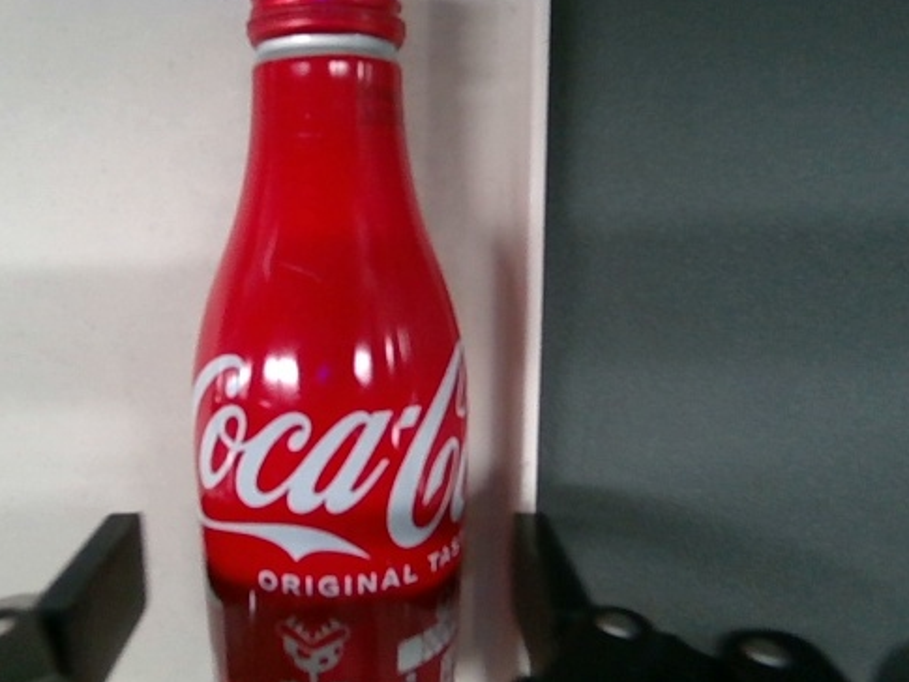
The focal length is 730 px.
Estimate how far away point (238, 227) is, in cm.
13.3
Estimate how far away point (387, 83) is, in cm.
13.0
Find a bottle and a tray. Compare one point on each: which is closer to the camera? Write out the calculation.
Bottle: pixel (328, 381), depth ~ 12.0 cm
Tray: pixel (4, 60), depth ~ 17.2 cm
Depths: 12.0 < 17.2
Answer: bottle
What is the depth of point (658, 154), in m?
0.16
